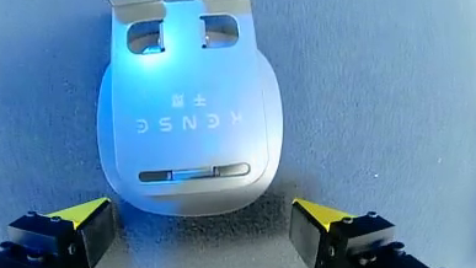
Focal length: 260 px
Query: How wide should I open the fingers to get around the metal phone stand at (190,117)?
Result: approx. 8.3 centimeters
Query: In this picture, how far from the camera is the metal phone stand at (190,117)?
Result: approx. 9.5 centimeters
